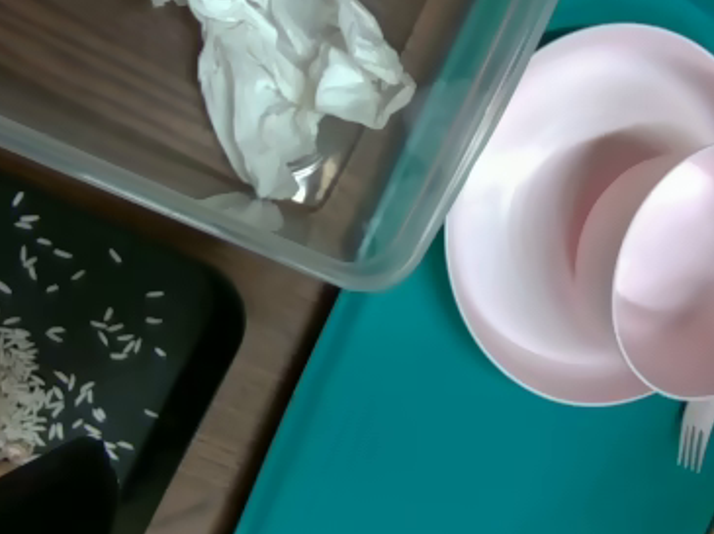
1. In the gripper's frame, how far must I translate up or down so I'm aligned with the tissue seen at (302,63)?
Up: 2.6 centimeters.
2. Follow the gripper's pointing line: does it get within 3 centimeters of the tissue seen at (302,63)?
No.
